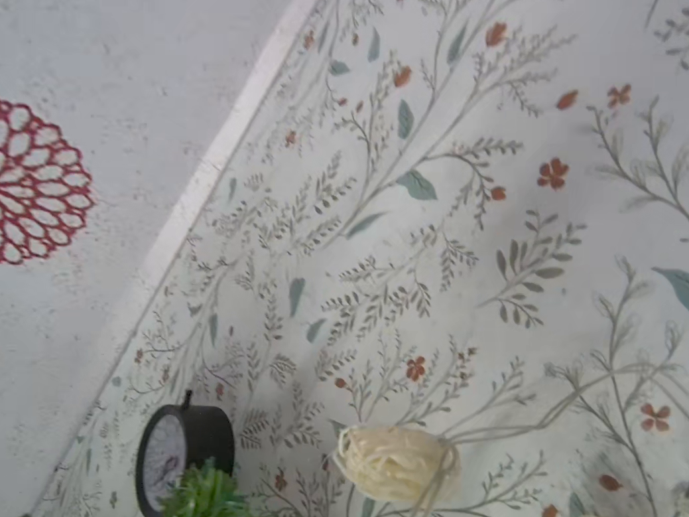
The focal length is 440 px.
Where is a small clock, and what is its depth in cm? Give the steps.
Location: (188, 435)
Edges: (135, 481), (227, 418)
Size in the image = sqrt((227 - 135)**2 + (481 - 418)**2) = 112 px
Actual size ~ 9.5 cm
Depth = focal length * actual size / size in the image = 440 * 9.5 / 112 = 37.3 cm
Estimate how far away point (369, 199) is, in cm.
32.5
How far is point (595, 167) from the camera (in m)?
0.23
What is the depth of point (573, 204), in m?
0.23
